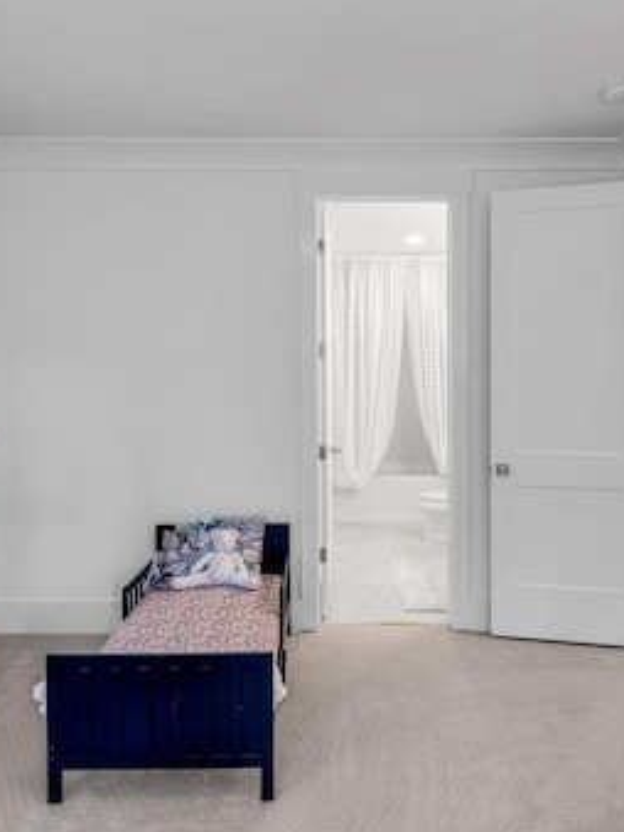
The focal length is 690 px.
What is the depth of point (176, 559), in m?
3.42
